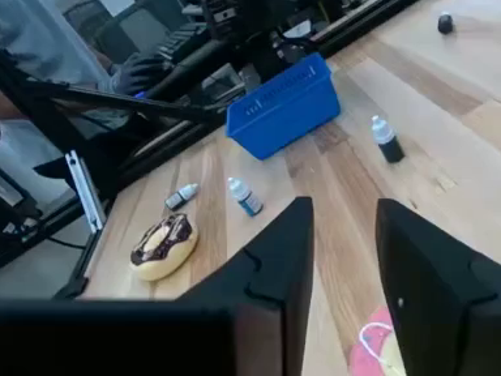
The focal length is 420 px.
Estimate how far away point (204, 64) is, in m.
1.095
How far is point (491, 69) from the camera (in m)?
0.436
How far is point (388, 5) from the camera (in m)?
0.732
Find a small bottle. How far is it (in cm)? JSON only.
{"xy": [251, 204], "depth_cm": 45.4}
